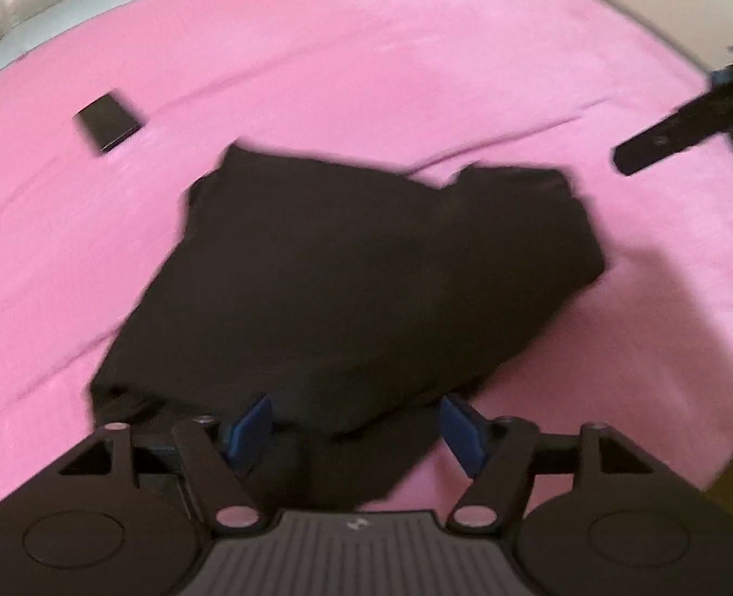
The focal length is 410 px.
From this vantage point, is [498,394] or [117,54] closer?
[498,394]

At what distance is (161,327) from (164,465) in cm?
21.7

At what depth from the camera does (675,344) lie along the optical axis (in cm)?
25.8

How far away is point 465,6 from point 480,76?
0.29 metres

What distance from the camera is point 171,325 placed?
271 mm

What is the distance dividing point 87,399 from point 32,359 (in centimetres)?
9.8

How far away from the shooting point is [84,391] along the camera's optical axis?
0.27 meters

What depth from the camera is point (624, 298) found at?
0.28 meters

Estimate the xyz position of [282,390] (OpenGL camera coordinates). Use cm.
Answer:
(-5.1, -5.6, -23.9)

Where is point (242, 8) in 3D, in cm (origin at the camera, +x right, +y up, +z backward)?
(-22.6, 53.6, -58.3)

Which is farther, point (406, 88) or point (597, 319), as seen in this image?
point (406, 88)

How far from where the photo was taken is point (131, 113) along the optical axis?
1.450ft

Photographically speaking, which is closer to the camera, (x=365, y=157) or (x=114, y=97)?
(x=365, y=157)

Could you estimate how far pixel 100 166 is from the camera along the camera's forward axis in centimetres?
40.3

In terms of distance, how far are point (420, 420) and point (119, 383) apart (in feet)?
0.68

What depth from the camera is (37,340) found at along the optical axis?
0.949 ft

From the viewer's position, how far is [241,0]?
0.61 metres
